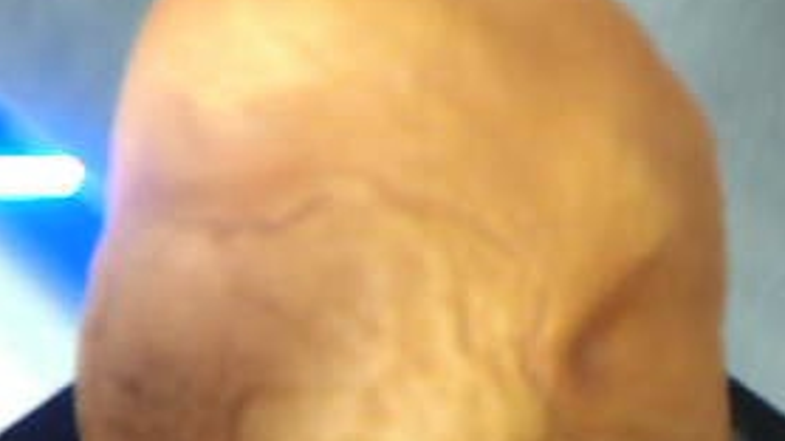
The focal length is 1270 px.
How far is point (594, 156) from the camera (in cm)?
9.1
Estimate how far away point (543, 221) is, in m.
0.088
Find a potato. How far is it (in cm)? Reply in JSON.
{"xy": [402, 312], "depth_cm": 8.5}
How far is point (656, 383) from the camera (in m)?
0.093
